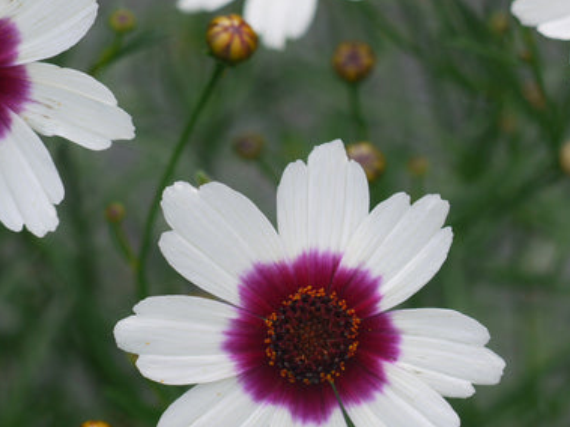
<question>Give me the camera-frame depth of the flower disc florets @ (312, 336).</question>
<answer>20.4 cm</answer>
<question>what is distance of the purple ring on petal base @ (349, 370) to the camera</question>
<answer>20.6 cm</answer>
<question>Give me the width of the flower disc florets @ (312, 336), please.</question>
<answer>1.2 cm</answer>
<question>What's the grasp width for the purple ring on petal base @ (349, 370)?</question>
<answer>2.1 cm</answer>
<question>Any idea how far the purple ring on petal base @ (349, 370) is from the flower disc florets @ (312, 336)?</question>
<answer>0.7 cm</answer>
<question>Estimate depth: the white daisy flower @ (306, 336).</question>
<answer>20.4 cm</answer>
